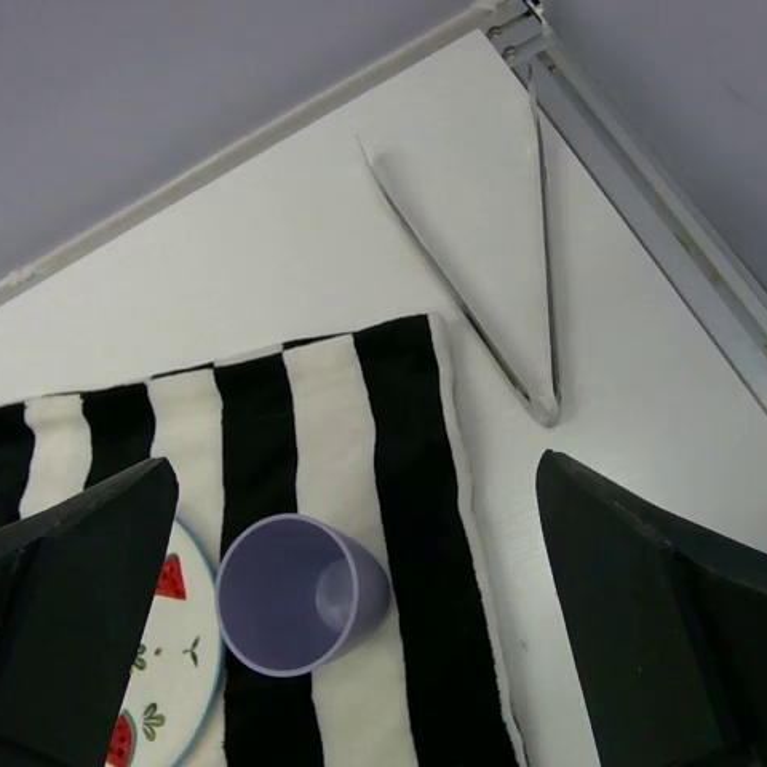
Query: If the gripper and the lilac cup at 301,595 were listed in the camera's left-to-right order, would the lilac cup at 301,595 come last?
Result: no
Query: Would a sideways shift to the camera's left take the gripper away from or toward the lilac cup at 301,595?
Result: toward
